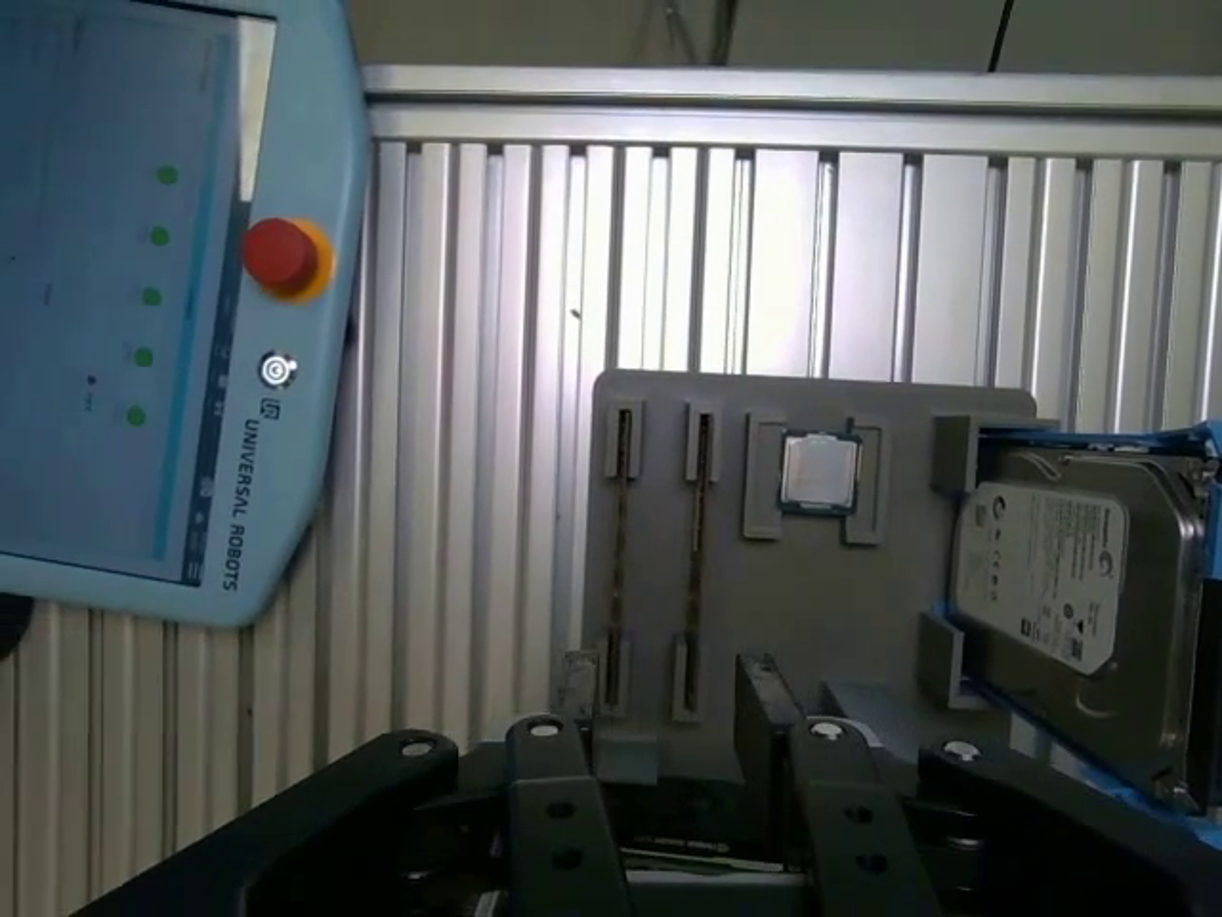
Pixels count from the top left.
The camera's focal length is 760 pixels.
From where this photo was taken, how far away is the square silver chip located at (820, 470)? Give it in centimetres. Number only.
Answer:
34.1
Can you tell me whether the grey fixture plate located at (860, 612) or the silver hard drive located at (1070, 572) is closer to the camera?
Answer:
silver hard drive
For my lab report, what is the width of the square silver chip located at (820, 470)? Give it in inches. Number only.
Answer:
1.4
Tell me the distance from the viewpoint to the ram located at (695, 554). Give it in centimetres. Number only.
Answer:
35.2
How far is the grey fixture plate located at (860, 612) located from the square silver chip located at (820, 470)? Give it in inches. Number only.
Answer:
2.8
